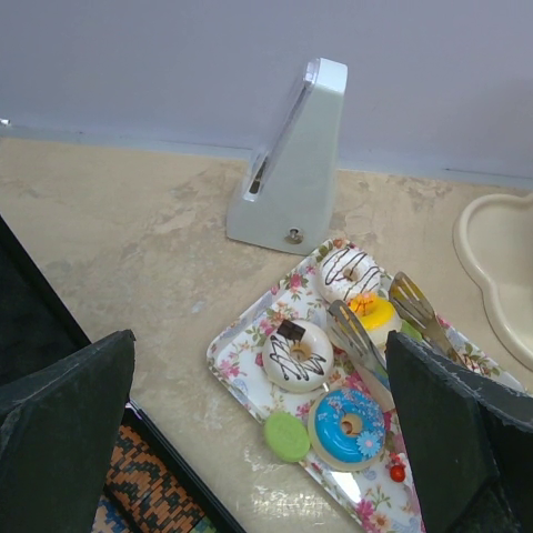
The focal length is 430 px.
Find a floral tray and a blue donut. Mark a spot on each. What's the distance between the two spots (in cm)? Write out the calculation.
Floral tray: at (382, 504), depth ~ 37.2 cm
Blue donut: at (348, 449), depth ~ 35.8 cm
Difference across the image ~ 6.4 cm
Depth difference = 37.2 - 35.8 = 1.4 cm
Straight-line distance = sqrt(difference across the image**2 + depth difference**2) = sqrt(6.4**2 + 1.4**2) = 6.6 cm
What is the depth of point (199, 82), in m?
0.501
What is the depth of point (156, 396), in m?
0.389
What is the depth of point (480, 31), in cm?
44.9
